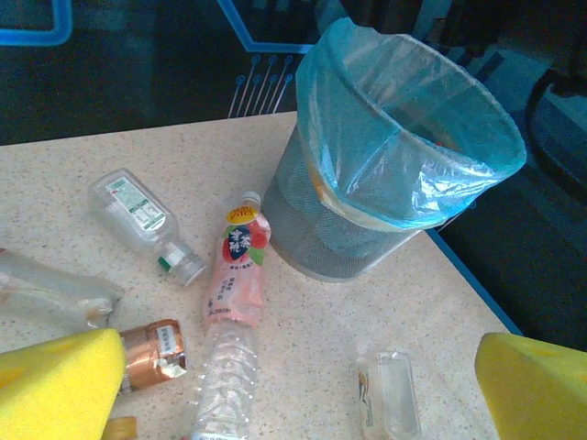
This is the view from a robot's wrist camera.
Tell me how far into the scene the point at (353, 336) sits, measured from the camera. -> 50.7 centimetres
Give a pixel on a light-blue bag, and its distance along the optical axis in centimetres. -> (413, 78), 50.8 centimetres
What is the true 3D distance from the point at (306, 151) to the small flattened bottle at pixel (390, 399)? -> 30.3 centimetres
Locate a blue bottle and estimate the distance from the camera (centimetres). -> This image doesn't seem to have a blue bottle in it.
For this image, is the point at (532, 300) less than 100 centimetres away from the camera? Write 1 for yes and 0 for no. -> 1
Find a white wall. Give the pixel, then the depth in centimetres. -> There isn't a white wall in this view.
